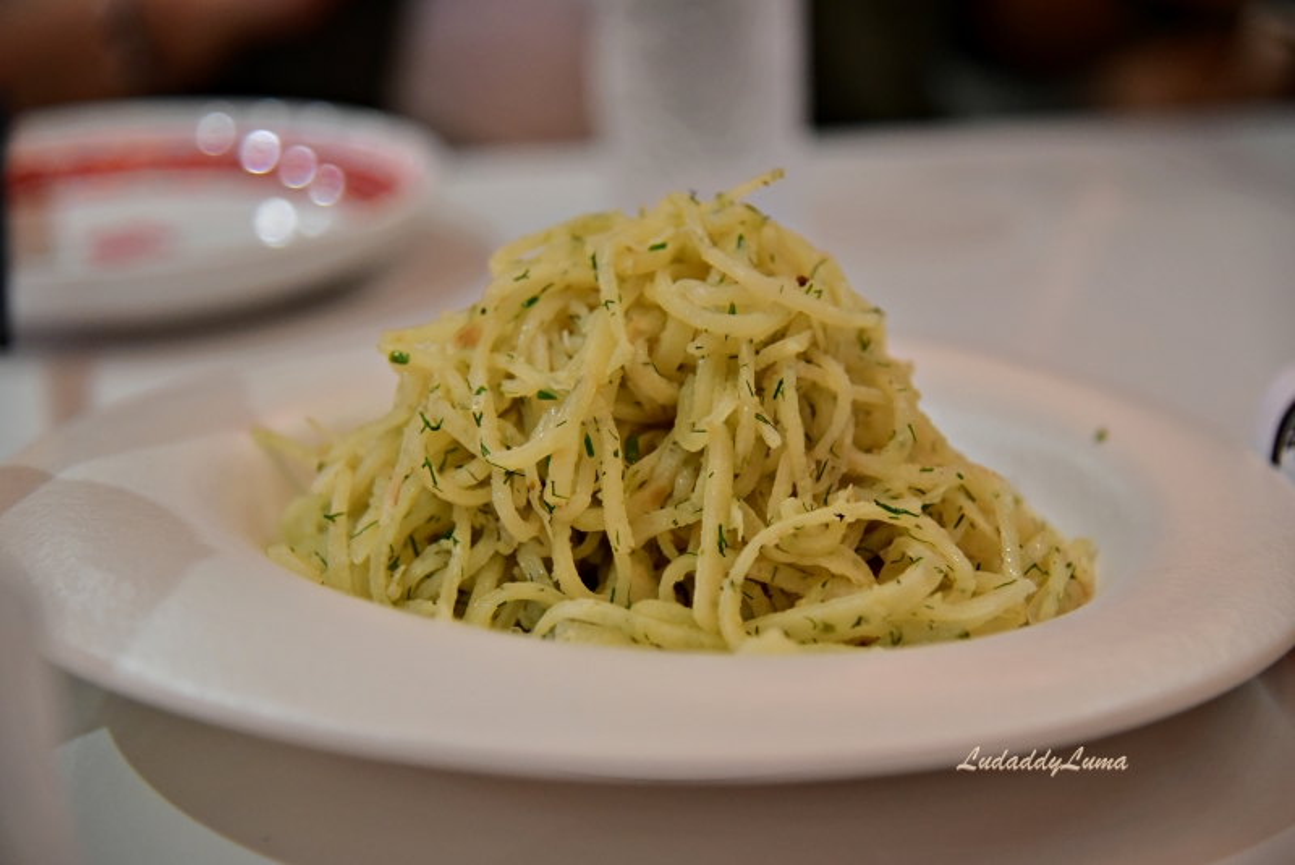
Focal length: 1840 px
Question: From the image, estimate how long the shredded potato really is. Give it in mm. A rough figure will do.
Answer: about 140 mm

